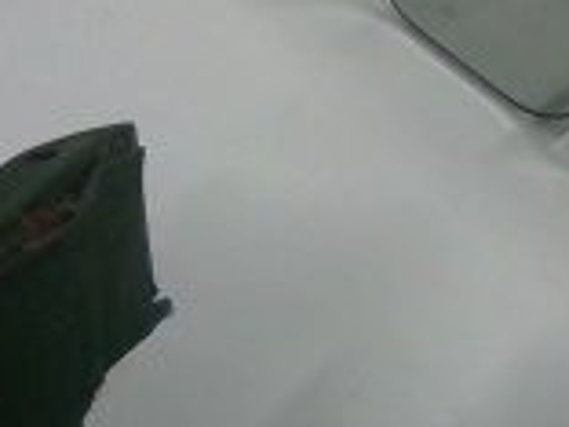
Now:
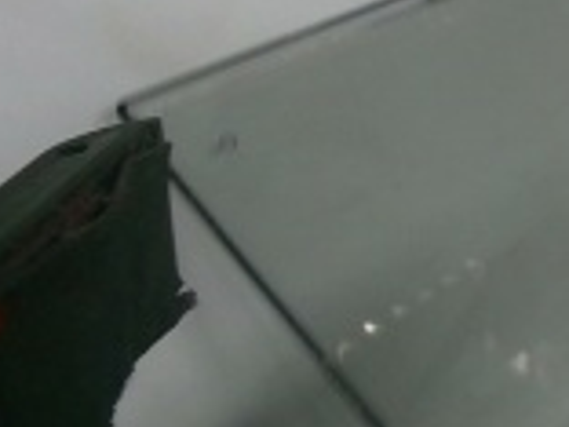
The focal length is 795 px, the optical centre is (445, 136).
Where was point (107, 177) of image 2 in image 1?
on the gripper
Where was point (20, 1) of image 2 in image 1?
out of view
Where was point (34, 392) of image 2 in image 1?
on the gripper
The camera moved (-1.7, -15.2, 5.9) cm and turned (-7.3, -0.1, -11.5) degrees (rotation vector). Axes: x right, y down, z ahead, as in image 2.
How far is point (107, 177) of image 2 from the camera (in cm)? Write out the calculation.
In image 1: it moves with the camera, so can't triangulate
Depth ≈ 8.0 cm
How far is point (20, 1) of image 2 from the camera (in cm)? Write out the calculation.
In image 1: out of view, so can't triangulate
Depth ≈ 16.3 cm
